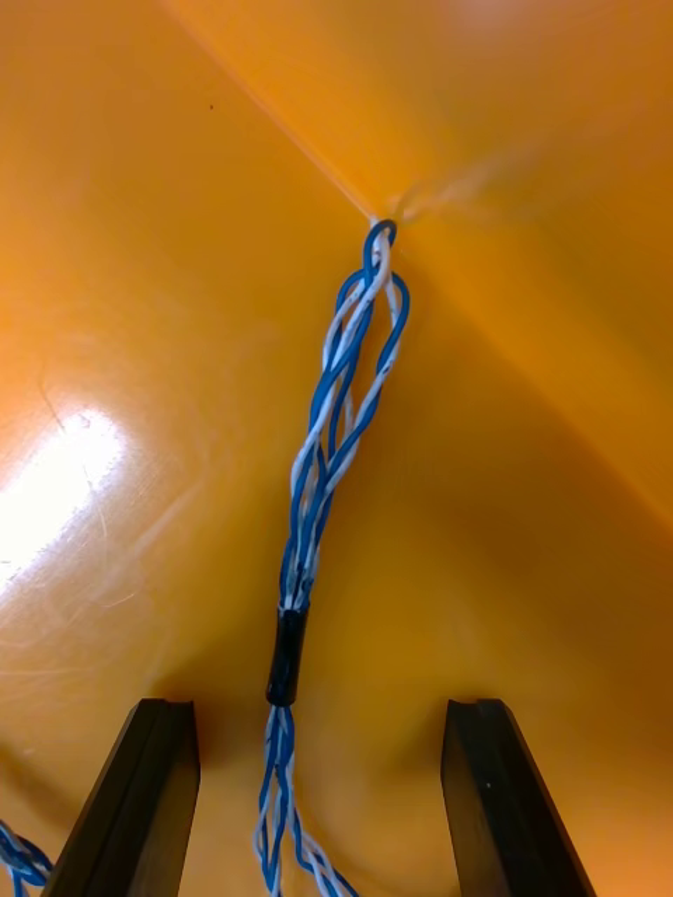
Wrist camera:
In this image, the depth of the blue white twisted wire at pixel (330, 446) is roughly 8.7 cm.
